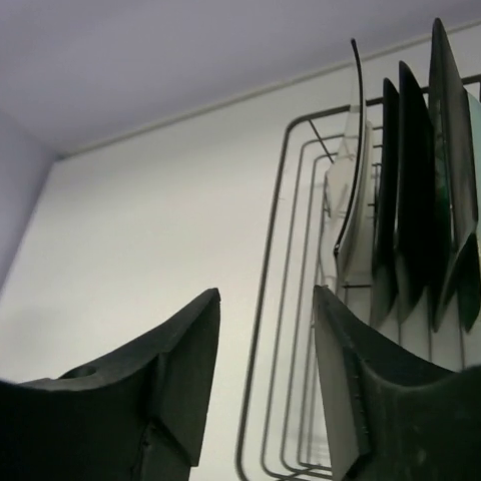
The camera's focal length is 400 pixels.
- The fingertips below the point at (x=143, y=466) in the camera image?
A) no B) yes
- A) no
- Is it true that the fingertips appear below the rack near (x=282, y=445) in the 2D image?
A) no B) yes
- A) no
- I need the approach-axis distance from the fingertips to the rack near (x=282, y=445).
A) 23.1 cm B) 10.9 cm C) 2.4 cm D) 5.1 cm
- C) 2.4 cm
